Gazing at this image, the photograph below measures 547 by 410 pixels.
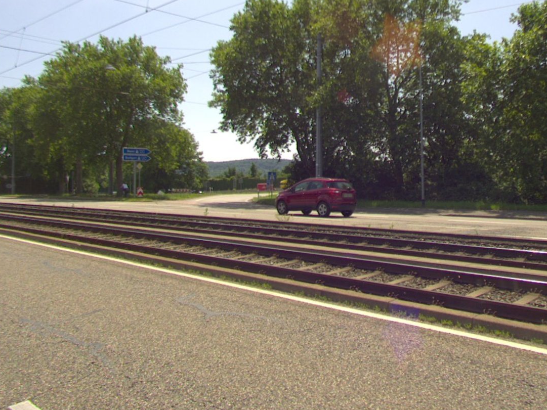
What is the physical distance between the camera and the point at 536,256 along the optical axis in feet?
31.7

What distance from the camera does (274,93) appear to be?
1633 inches

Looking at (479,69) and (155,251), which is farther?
(479,69)

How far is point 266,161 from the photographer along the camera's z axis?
152 ft

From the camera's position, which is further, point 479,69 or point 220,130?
point 220,130

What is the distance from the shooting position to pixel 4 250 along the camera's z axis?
40.0 ft

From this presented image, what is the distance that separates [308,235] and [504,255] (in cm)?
560

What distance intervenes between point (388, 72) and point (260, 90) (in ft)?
39.4

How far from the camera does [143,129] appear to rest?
52.5 meters

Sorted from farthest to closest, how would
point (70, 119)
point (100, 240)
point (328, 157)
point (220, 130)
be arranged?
point (70, 119) → point (220, 130) → point (328, 157) → point (100, 240)

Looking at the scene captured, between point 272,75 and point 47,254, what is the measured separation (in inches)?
1190

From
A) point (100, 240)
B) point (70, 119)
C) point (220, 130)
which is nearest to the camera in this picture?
point (100, 240)

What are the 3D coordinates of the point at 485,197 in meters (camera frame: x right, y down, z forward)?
(12.37, -0.39, 28.26)

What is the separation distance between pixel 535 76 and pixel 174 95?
140 feet

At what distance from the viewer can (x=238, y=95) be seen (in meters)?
44.5

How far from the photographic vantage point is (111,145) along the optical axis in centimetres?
5499

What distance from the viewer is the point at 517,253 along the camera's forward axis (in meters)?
9.71

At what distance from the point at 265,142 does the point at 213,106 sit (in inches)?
244

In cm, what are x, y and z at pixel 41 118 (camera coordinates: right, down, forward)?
(-2594, -969, 6060)

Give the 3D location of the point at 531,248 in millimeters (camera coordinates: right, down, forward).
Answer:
(5465, 928, 10189)

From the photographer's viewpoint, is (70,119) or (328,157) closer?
(328,157)

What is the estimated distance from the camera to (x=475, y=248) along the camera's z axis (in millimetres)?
11041

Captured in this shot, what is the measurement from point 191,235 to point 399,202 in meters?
20.5
